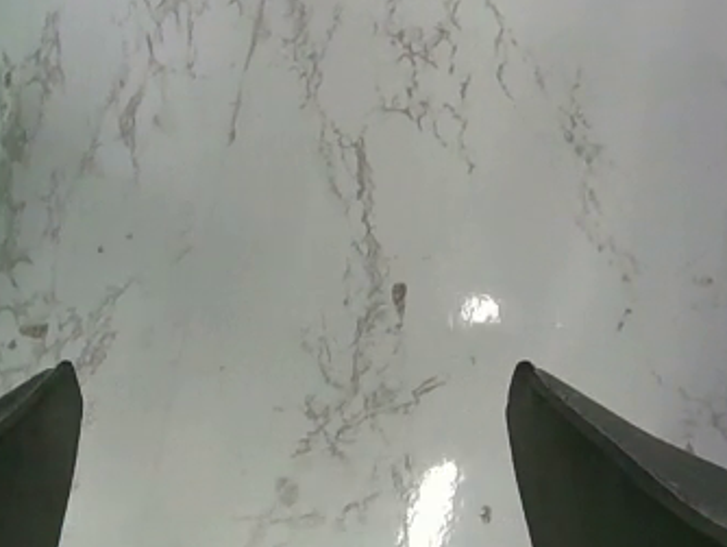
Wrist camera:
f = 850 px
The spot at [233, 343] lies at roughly 41 cm from the camera.
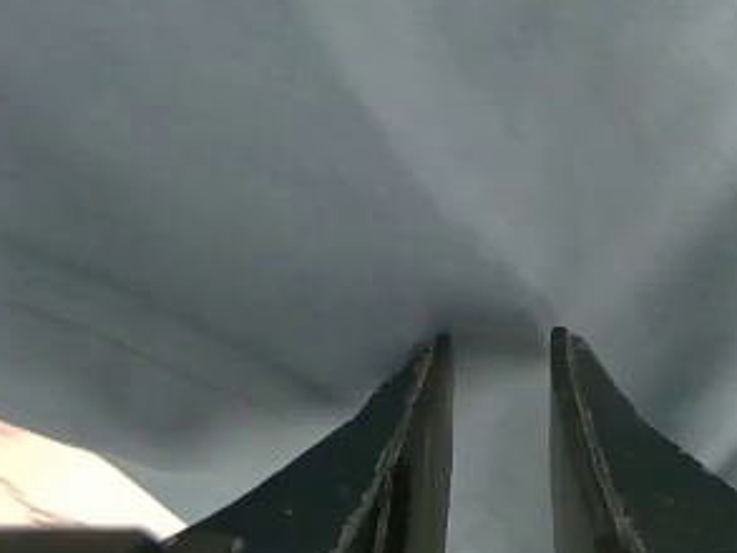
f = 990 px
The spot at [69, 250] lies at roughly 14 cm from the camera.
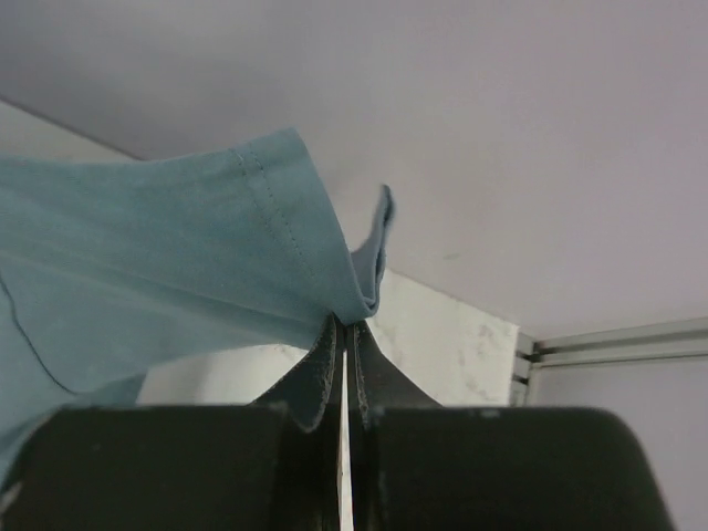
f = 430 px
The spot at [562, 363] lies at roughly 52 cm from the camera.
